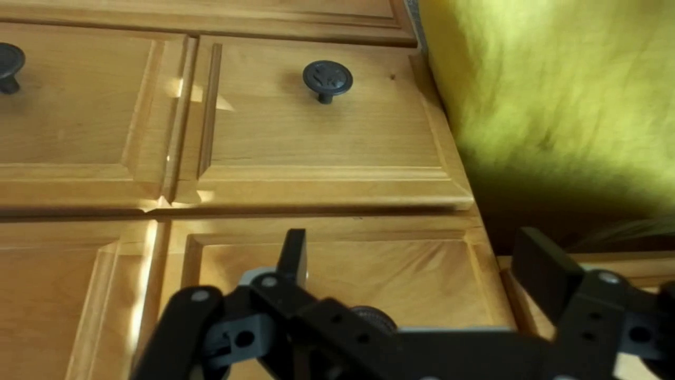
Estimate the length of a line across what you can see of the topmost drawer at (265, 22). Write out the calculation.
Physical size ~ 25.8 cm
Endpoints: (58, 22), (410, 22)
Apparent size = 410 - 58 = 352 px
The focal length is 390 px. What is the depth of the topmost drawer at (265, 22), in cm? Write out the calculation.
Distance = focal length * physical size / apparent size = 390 * 25.8 / 352 = 28.6 cm
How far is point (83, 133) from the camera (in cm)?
21.3
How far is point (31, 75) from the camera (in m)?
0.230
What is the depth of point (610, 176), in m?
0.283
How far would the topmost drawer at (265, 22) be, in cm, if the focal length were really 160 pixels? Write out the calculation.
Distance = focal length * physical size / apparent size = 160 * 25.8 / 352 = 11.7 cm
